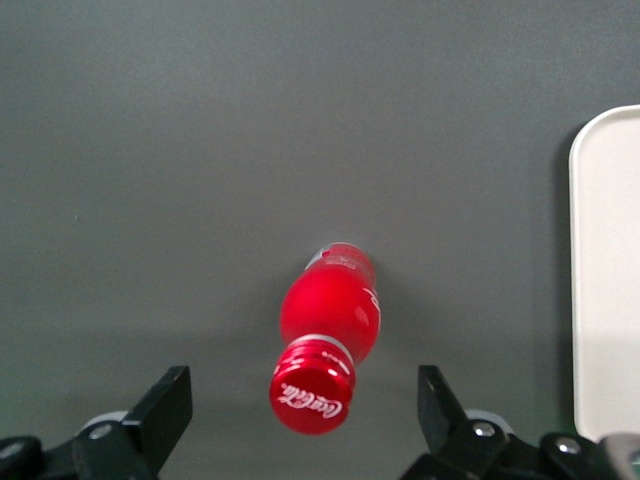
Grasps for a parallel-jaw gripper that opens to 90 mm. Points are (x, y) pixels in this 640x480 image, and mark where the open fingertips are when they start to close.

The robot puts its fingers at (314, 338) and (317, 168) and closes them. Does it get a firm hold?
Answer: No

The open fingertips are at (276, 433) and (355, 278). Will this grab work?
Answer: Yes

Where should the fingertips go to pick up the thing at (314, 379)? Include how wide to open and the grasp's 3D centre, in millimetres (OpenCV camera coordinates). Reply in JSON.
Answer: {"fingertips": [[256, 348], [377, 373]], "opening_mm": 52, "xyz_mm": [-3, 51, 162]}

